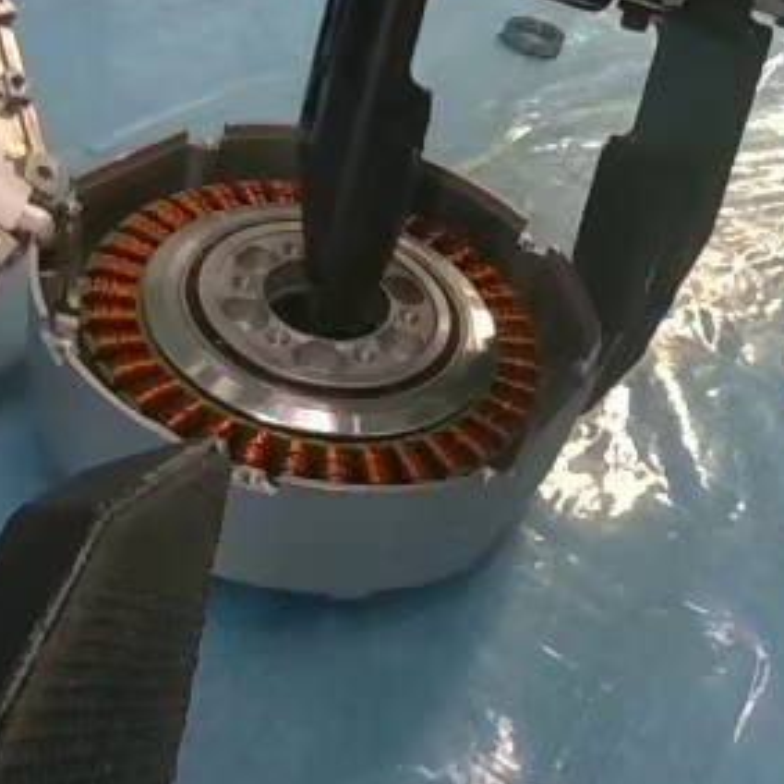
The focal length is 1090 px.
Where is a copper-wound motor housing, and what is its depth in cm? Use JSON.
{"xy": [392, 447], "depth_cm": 17.4}
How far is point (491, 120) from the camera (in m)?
0.324
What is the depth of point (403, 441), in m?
0.176
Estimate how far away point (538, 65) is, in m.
0.361
